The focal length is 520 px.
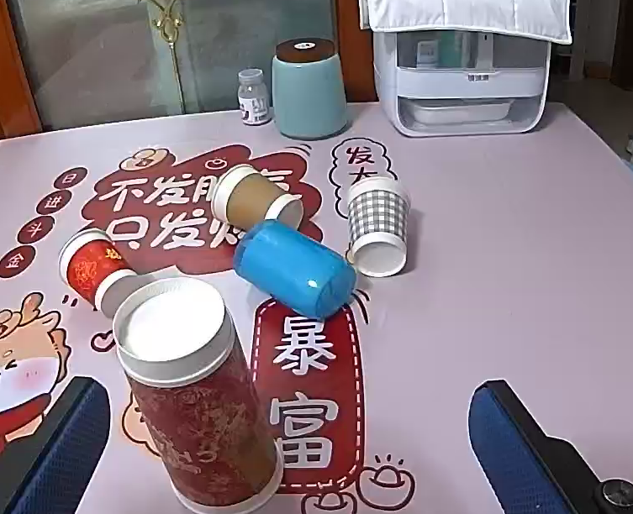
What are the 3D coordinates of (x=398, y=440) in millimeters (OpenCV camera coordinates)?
(65, 145, 388)

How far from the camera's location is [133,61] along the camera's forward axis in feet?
2.902

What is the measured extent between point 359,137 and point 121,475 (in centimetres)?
59.2

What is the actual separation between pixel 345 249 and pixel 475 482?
0.299 m

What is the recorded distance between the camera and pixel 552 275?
1.707ft

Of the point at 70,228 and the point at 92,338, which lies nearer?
the point at 92,338

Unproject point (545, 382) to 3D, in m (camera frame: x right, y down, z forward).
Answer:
(0.204, 0.111, 0.416)

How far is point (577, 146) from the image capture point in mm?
742

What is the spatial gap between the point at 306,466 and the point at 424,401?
114 millimetres

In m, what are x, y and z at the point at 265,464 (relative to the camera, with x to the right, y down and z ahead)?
(-0.034, 0.144, 0.338)

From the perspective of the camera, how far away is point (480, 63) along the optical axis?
69.5 centimetres

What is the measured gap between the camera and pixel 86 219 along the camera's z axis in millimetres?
656

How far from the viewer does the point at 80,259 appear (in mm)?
488

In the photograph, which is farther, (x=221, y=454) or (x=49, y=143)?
(x=49, y=143)

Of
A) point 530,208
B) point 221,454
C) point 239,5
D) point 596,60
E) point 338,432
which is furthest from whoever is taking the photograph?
point 596,60

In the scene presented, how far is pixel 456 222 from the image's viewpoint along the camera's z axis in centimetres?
60.2

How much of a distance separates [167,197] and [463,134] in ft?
1.498

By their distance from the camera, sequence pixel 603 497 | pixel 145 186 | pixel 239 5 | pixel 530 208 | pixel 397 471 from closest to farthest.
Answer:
pixel 603 497
pixel 397 471
pixel 530 208
pixel 145 186
pixel 239 5

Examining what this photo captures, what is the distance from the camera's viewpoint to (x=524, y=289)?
50.9cm

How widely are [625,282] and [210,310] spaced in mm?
466

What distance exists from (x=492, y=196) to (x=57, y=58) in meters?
0.825

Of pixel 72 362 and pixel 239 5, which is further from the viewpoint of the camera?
pixel 239 5

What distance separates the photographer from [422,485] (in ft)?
1.166
